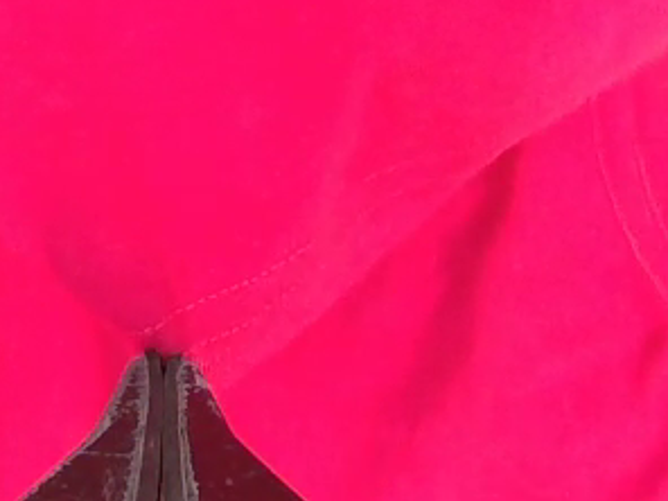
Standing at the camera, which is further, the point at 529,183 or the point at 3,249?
the point at 529,183

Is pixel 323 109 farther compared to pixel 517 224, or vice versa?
pixel 517 224

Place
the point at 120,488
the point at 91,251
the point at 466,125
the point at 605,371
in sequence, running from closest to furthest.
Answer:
the point at 120,488 < the point at 91,251 < the point at 466,125 < the point at 605,371

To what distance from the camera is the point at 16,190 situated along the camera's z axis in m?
0.185

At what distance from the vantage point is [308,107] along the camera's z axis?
200mm

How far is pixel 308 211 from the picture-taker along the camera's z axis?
0.660 feet

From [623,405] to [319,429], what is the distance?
77mm

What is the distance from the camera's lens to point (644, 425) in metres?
0.234

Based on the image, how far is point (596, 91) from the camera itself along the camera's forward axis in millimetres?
224

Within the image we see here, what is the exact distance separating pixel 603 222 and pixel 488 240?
31 millimetres

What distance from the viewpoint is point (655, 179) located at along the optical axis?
23.6 cm

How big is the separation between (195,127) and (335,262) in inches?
1.76

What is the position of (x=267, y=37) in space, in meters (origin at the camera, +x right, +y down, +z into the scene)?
(-0.015, -0.048, 0.199)

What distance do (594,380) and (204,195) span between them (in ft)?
0.355

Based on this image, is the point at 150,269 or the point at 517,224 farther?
the point at 517,224

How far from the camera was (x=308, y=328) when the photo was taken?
21.0cm

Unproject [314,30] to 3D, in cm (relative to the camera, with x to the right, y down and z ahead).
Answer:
(-0.5, -5.0, 20.1)

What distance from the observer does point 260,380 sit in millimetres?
207

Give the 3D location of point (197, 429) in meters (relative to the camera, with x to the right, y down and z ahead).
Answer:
(-0.017, 0.023, 0.109)

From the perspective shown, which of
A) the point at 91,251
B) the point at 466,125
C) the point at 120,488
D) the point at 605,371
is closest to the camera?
the point at 120,488

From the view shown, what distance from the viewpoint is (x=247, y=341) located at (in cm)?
20.1

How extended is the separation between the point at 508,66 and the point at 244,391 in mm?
96
